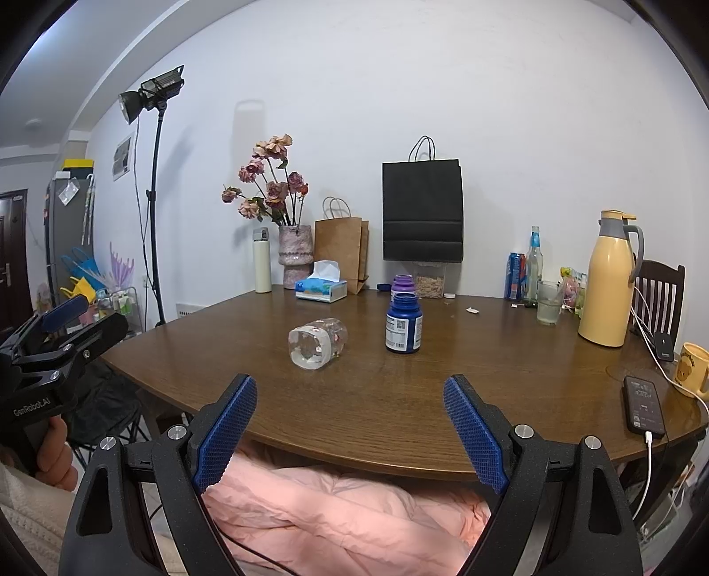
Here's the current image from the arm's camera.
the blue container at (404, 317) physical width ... 6 cm
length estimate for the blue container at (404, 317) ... 10 cm
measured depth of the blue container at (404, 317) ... 45 cm
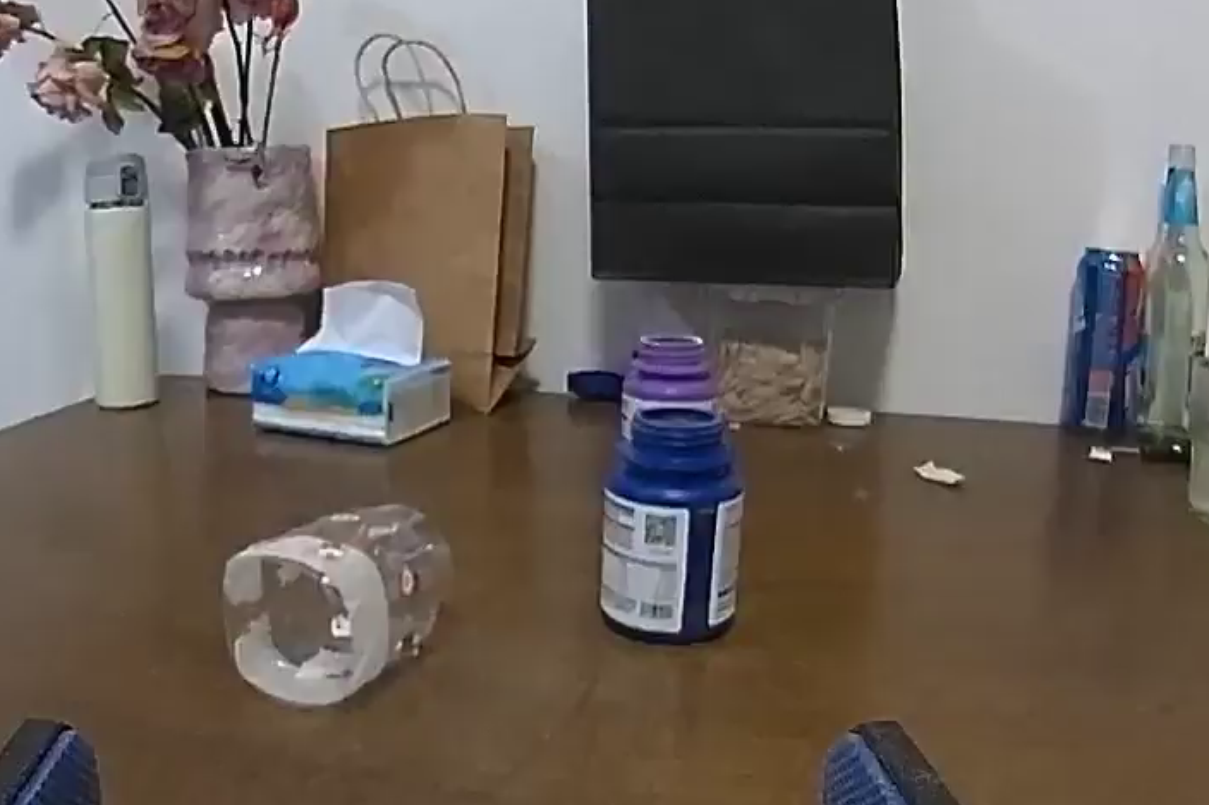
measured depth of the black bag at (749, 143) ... 78 cm
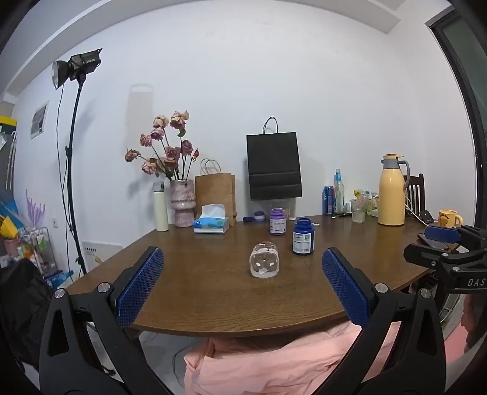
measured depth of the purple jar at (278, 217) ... 70 cm
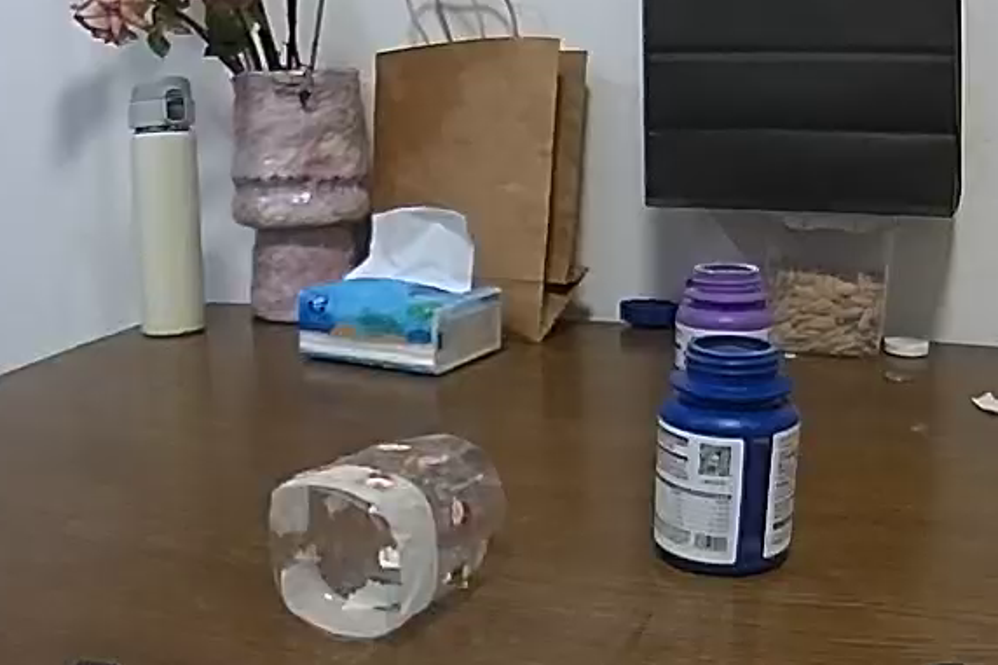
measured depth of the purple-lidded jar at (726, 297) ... 66 cm
